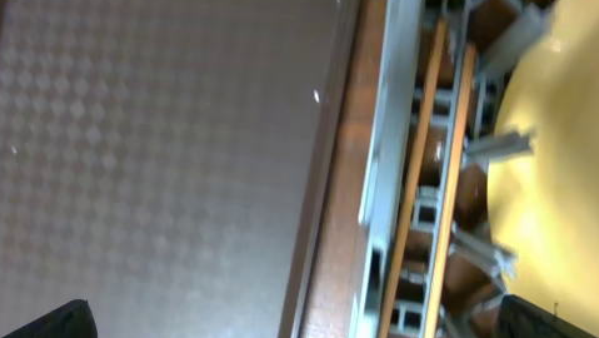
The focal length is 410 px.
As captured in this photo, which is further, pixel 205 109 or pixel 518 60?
pixel 205 109

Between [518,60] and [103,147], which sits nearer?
[518,60]

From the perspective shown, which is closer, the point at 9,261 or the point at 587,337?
the point at 587,337

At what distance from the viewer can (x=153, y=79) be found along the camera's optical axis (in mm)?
303

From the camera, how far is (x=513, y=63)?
22.3 cm

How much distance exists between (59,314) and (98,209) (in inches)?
9.77

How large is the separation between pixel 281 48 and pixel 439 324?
21.2cm

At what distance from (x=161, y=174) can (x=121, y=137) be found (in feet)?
0.144

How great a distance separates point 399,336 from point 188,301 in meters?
0.150

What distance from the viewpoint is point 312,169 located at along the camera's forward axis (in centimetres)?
28.1

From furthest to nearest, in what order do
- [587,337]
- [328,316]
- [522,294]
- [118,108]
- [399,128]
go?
[118,108] > [328,316] > [522,294] > [399,128] > [587,337]

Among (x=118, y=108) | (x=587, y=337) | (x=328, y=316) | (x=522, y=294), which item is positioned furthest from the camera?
(x=118, y=108)

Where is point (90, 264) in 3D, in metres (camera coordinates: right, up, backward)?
(-0.162, -0.074, -0.305)

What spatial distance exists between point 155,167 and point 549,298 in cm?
26.0

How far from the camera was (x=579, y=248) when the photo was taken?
0.645 ft

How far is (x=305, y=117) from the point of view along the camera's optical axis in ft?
0.930

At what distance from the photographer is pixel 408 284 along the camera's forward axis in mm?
260

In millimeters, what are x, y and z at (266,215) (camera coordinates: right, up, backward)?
(-23, -33, -285)

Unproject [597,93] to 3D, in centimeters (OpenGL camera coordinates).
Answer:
(14.2, 3.6, -19.9)

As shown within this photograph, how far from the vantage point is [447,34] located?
0.858 feet

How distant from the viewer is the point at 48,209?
12.32 inches

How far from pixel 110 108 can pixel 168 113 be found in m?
0.048

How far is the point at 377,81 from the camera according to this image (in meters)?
0.278
